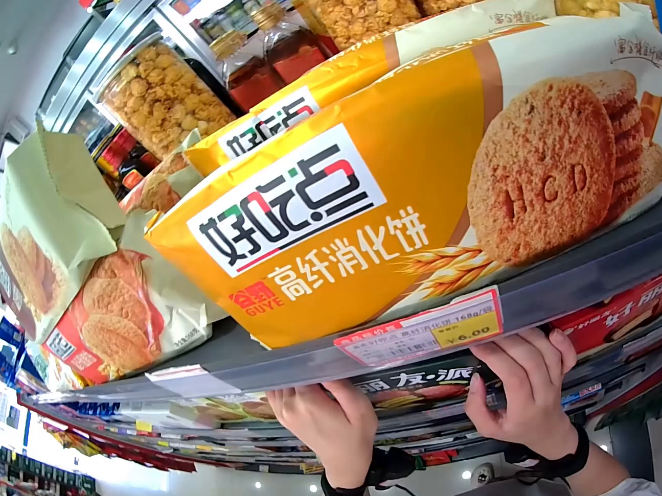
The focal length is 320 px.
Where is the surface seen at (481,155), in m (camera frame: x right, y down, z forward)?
(0.043, -0.028, 0.081)

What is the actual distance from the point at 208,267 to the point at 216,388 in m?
0.123

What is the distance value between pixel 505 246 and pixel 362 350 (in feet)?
0.250

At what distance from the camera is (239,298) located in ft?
0.396

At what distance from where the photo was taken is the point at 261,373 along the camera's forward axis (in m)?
0.168

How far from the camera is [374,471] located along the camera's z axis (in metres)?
0.259

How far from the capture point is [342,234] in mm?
101

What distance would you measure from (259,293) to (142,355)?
0.157 meters

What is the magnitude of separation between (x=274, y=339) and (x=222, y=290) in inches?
1.43

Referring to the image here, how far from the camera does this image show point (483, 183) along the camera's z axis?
8.7 cm

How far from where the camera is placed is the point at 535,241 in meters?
0.100

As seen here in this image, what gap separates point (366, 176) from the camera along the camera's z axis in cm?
8.7

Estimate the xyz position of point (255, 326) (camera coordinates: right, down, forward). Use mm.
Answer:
(-34, 35, 137)

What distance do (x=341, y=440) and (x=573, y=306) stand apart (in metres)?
0.194

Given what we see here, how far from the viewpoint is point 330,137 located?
0.272ft

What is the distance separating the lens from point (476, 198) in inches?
3.57

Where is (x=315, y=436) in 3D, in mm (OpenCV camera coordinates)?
(-13, 147, 215)
